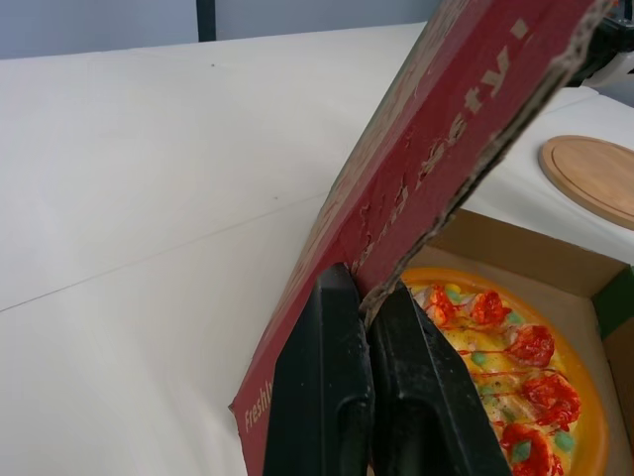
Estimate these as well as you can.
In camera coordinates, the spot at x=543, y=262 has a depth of 326 millimeters.
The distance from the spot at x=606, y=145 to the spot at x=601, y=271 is 342 millimeters.
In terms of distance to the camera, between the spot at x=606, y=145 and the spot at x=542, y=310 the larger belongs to the spot at x=606, y=145.
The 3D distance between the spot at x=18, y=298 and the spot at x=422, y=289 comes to 283 millimeters.
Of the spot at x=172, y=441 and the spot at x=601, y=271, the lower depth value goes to the spot at x=172, y=441.
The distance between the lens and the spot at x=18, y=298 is 263 millimeters.
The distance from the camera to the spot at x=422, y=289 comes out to 289 millimeters.
